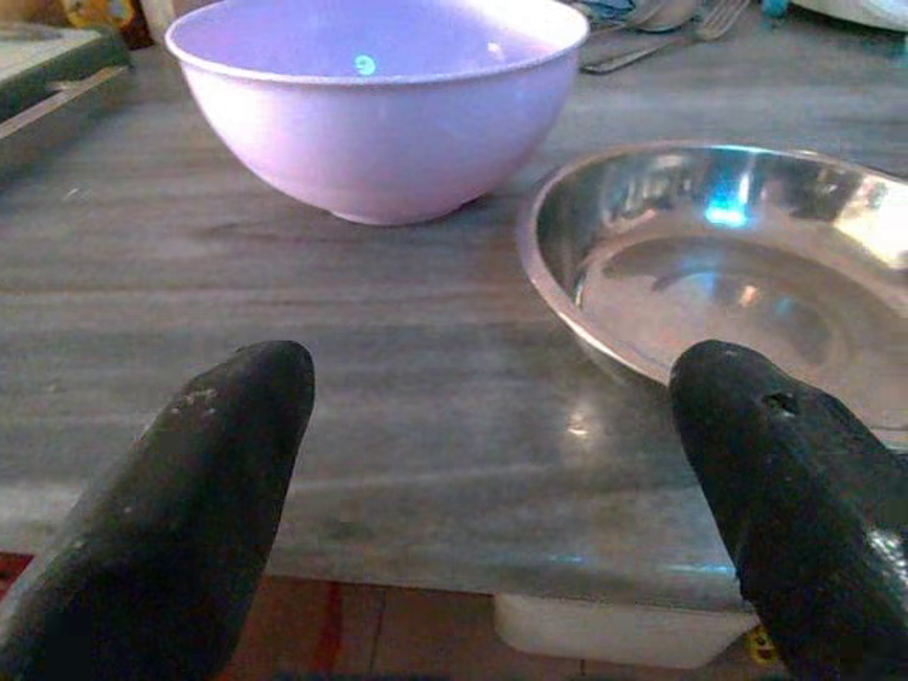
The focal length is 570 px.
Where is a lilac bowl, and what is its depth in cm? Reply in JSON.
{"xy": [383, 112], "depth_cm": 15.0}
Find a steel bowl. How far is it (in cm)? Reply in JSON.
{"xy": [663, 247], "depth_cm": 19.3}
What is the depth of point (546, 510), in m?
0.12
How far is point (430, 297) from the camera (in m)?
0.18
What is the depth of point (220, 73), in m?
0.15
